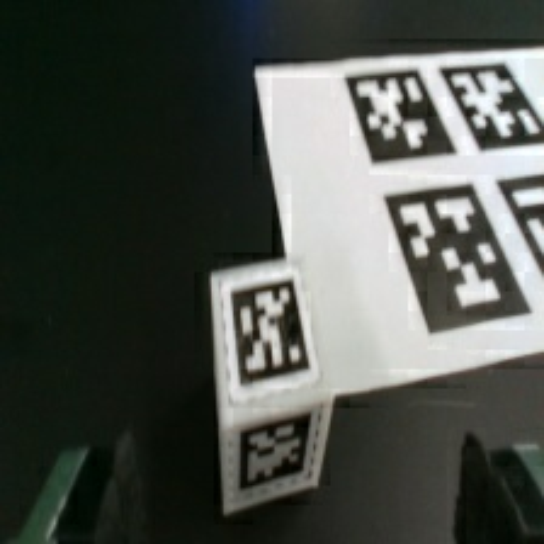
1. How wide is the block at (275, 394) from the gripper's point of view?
3.0 cm.
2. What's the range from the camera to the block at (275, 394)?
10.2 cm.
